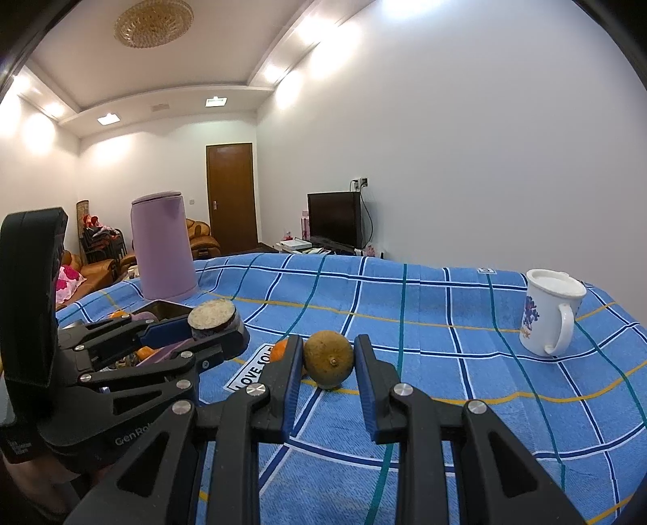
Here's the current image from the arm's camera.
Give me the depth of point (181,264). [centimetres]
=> The depth is 45.6 centimetres.
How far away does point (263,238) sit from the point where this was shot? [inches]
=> It's 173.6 inches away.
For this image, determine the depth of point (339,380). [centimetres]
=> I'd estimate 11.1 centimetres.
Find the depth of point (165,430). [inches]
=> 2.0 inches or so.
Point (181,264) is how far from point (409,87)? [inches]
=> About 67.4 inches, straight-line.
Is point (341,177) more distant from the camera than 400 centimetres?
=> no
